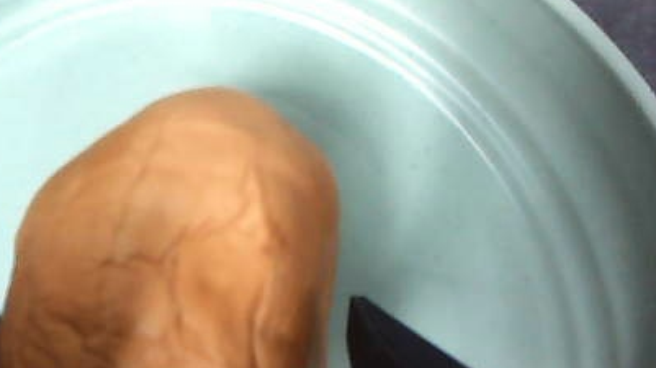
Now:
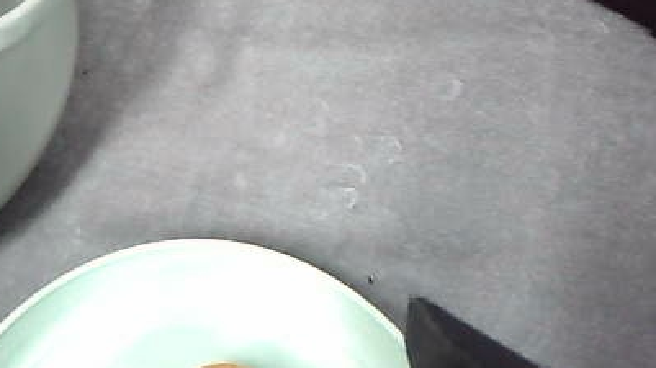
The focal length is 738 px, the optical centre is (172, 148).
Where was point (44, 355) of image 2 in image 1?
out of view
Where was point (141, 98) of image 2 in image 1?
out of view
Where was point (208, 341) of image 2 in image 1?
[177, 53]
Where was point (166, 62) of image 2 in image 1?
out of view
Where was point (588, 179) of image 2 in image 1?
out of view
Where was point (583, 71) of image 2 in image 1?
out of view
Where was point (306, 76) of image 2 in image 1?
out of view
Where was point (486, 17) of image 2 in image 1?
out of view
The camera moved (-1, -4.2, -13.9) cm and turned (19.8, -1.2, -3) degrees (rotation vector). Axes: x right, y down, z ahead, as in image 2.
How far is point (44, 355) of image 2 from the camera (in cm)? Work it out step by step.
Same point in image 1: out of view, so can't triangulate
Depth by eye ≈ 30.2 cm
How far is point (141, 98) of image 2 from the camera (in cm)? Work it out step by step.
Same point in image 1: out of view, so can't triangulate
Depth by eye ≈ 37.3 cm
